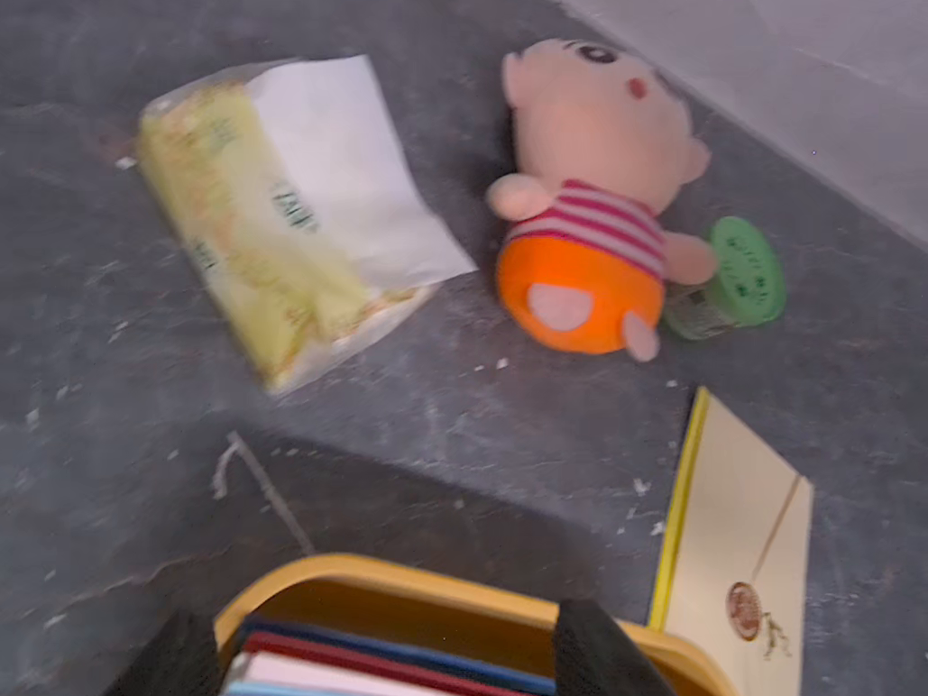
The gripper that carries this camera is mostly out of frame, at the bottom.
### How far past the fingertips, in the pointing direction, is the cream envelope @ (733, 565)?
The cream envelope @ (733, 565) is 201 millimeters ahead.

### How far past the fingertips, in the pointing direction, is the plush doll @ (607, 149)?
The plush doll @ (607, 149) is 261 millimeters ahead.

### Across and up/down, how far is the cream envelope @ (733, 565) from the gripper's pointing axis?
It's 213 millimeters right and 214 millimeters down.

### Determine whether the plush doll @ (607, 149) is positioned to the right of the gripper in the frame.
Yep.

